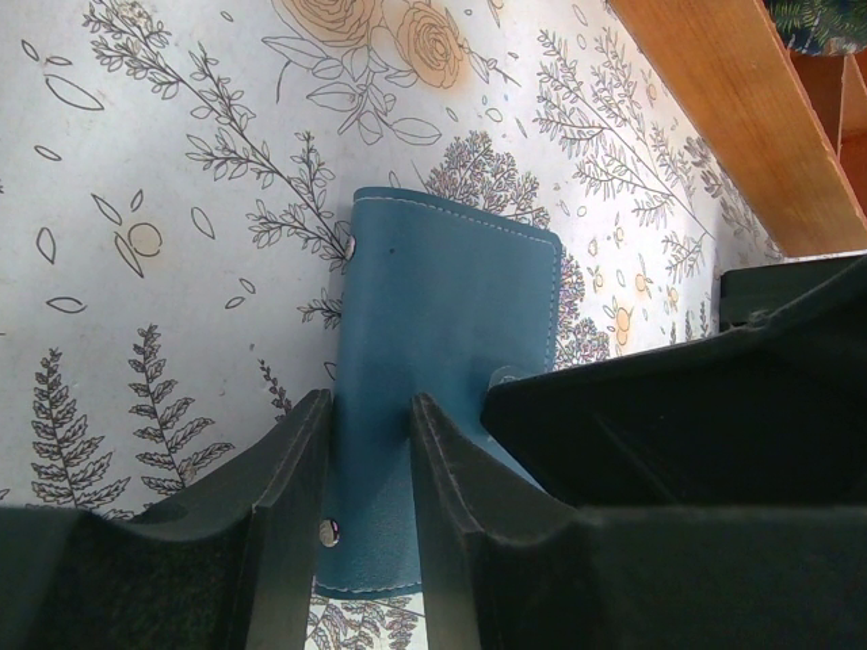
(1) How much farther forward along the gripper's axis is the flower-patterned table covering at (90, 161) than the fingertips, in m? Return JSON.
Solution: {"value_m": 0.022}
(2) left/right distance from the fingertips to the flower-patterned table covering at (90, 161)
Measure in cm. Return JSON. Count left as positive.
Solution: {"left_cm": 5.8}
